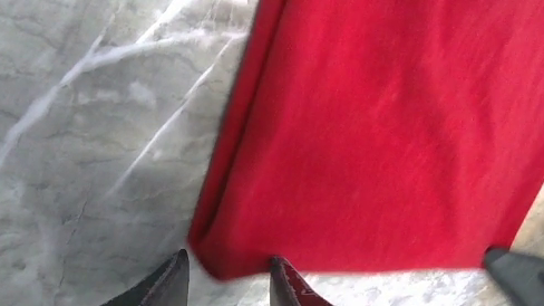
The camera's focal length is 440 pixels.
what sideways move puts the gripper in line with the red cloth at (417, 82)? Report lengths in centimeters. right 7.6 centimeters
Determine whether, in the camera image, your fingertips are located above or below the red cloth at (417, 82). below
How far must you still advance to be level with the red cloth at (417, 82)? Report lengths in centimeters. 7.5 centimeters
